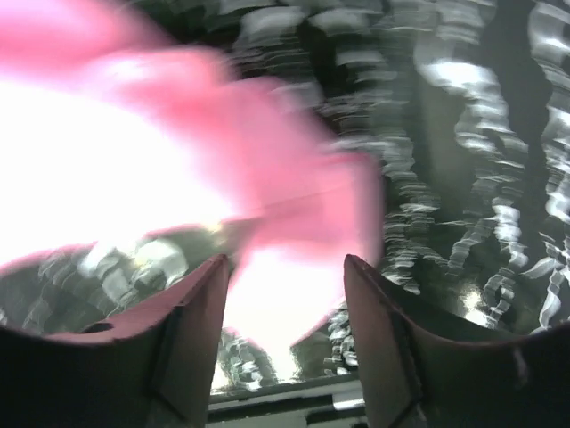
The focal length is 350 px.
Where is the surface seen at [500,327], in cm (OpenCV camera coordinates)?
(17.3, 9.0, 28.2)

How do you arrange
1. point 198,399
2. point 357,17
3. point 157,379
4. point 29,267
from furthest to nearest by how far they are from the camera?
point 29,267
point 357,17
point 198,399
point 157,379

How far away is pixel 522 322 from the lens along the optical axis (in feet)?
0.913

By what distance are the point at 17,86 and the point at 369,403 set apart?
0.732 ft

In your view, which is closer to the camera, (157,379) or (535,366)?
(535,366)

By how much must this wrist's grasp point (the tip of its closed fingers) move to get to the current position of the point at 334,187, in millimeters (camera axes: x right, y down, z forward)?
(30, -38, 64)

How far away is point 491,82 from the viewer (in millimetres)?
187

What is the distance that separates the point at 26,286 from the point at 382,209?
27.6cm

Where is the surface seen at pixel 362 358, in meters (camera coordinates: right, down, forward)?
(0.025, 0.047, 0.117)

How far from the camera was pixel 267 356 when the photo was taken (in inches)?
12.05

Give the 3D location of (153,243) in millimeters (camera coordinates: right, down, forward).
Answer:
(-95, 18, 246)

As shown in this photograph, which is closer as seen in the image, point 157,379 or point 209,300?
point 157,379

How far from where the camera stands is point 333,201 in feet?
0.715

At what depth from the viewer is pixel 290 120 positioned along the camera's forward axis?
0.194m

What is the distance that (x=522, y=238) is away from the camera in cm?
23.8

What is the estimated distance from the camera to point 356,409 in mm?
343

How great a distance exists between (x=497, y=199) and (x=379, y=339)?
0.571 feet

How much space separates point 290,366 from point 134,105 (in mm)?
246

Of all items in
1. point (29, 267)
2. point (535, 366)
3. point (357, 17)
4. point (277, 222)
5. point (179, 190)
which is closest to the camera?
point (535, 366)

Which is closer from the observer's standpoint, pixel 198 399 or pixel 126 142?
pixel 198 399

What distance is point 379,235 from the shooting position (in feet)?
0.783

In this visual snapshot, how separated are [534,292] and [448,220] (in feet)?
0.336

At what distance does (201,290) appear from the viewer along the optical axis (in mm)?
107

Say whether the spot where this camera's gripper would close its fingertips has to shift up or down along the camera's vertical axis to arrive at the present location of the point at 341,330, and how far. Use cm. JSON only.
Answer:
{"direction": "down", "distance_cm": 7.3}

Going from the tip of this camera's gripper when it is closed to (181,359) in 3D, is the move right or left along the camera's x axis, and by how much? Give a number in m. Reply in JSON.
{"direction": "left", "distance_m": 0.025}

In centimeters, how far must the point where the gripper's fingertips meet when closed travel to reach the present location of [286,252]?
8.5

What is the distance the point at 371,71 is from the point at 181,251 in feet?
0.558
